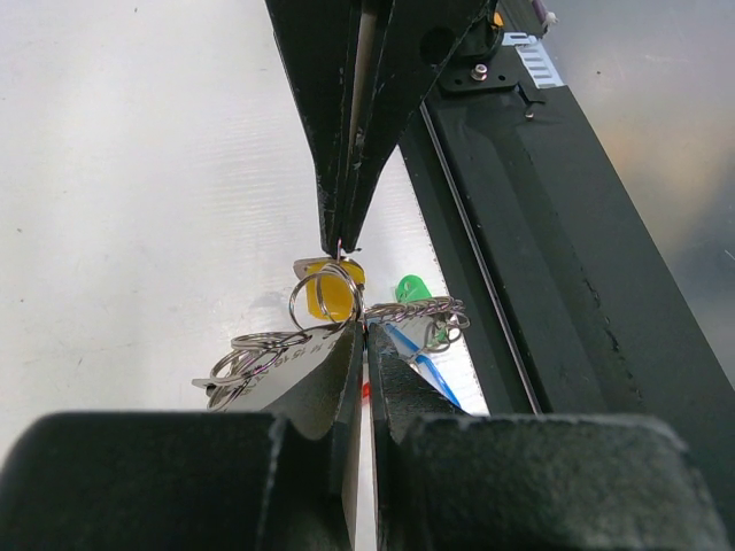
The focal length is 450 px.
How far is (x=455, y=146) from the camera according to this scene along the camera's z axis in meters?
0.349

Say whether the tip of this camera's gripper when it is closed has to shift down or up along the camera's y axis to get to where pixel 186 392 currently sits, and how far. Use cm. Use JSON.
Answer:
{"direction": "down", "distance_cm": 4.4}

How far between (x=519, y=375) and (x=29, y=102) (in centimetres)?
38.7

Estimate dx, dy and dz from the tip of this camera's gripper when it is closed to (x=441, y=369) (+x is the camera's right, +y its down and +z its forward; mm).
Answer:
(45, 36, 126)

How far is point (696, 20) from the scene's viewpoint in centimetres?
44.9

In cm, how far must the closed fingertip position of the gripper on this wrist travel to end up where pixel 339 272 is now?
2.5

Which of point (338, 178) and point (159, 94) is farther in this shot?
point (159, 94)

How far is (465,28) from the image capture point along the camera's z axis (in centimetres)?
9.6

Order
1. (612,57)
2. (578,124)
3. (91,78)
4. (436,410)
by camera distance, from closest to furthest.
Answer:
(436,410) → (91,78) → (578,124) → (612,57)

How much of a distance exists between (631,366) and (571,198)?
0.129 meters

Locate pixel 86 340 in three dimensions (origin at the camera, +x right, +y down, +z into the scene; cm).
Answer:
(-16.3, 3.3, 25.7)

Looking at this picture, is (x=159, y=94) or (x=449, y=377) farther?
(x=159, y=94)

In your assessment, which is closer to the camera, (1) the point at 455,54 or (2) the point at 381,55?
(2) the point at 381,55

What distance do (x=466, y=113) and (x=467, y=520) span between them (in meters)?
0.374

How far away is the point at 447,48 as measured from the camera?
0.329 ft

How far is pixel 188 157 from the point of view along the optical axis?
31.5 centimetres

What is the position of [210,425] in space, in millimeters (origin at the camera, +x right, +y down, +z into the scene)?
(-12, 11, 33)

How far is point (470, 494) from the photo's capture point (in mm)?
30

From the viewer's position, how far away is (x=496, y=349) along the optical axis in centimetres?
28.9

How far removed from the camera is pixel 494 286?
308mm

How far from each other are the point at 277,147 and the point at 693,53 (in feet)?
1.342

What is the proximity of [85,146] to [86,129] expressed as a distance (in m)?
0.015

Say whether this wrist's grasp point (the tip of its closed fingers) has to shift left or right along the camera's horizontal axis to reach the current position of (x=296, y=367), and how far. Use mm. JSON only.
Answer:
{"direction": "left", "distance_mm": 22}

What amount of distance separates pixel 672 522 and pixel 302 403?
64 mm

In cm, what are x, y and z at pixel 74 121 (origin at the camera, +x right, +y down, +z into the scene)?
(-21.0, -11.4, 31.6)

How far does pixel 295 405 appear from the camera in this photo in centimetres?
8.2

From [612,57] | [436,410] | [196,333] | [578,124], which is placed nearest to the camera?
[436,410]
